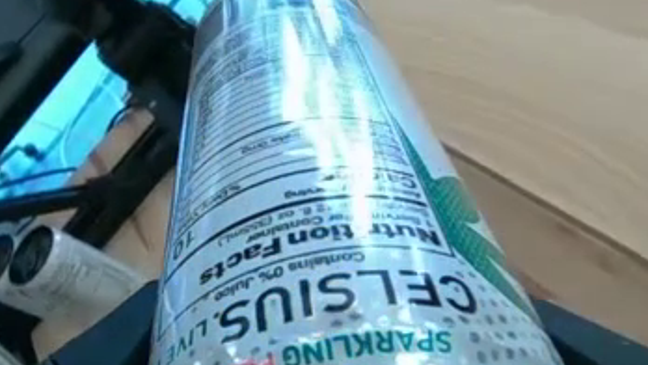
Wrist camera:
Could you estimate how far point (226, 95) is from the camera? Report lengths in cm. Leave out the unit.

11.4

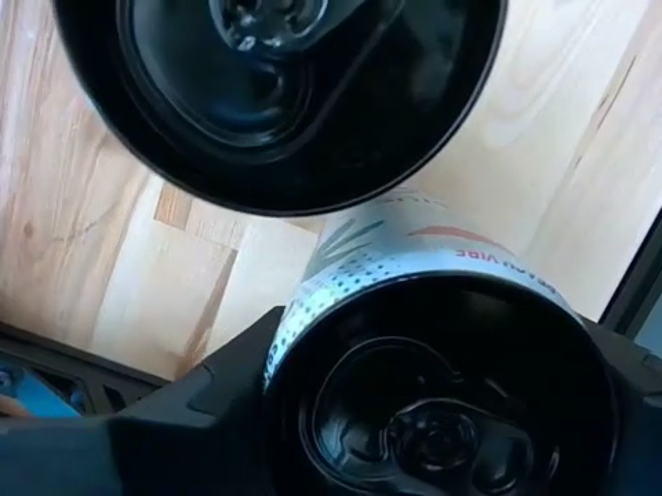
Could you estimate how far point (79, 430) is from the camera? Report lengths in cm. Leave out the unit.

3.7

